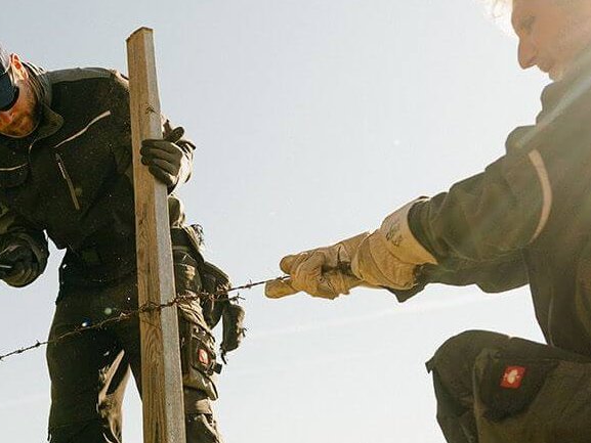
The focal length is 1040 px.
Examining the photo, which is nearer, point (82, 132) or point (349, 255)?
point (349, 255)

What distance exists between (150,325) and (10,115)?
116 centimetres

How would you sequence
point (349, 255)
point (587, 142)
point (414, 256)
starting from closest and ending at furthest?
1. point (587, 142)
2. point (414, 256)
3. point (349, 255)

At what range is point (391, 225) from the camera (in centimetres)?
196

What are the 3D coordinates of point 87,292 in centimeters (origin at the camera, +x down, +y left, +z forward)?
(25, 74, 364)

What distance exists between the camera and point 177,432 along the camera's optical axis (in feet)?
9.37

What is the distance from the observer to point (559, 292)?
1.66m

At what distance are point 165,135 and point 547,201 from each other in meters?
2.15

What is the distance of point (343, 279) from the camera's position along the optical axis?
7.47 feet

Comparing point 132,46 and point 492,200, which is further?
point 132,46

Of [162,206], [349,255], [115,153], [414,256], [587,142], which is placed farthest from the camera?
[115,153]

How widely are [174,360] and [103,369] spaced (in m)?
0.66

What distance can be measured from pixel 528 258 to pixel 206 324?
1.82 meters

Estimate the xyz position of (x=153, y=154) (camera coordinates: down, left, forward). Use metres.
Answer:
(-0.20, 0.43, 3.13)

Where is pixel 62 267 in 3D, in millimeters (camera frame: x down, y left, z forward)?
(173, 871, 3820)

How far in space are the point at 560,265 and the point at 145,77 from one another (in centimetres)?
191

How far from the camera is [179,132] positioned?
11.0 feet

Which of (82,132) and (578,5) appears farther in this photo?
(82,132)

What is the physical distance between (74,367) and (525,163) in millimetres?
2262

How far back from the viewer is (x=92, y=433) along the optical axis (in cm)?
345

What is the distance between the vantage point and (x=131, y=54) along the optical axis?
3326mm

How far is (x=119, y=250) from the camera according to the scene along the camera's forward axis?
3644 millimetres

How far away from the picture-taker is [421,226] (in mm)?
1845
